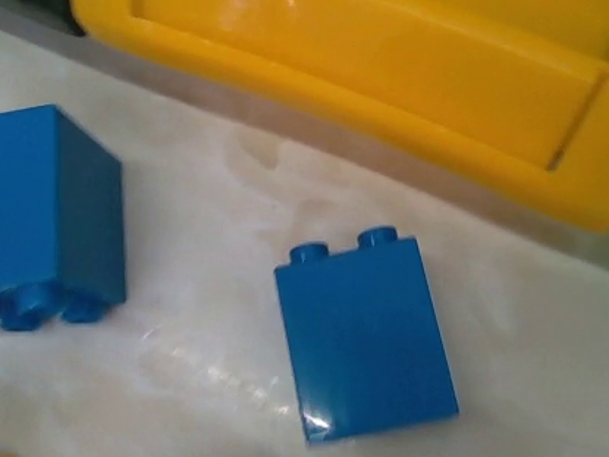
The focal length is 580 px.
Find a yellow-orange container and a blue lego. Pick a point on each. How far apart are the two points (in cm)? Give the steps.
Yellow-orange container: at (542, 56), depth ≈ 9.5 cm
Blue lego: at (21, 197), depth ≈ 11.8 cm
Gap in the image plane ≈ 10.1 cm
Depth gap = 11.8 − 9.5 = 2.3 cm
Distance = √(gap in the image plane² + depth gap²) = √(10.1² + 2.3²) = 10.4 cm
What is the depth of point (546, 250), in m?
0.135
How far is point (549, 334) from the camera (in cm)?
13.1
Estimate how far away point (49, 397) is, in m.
0.141
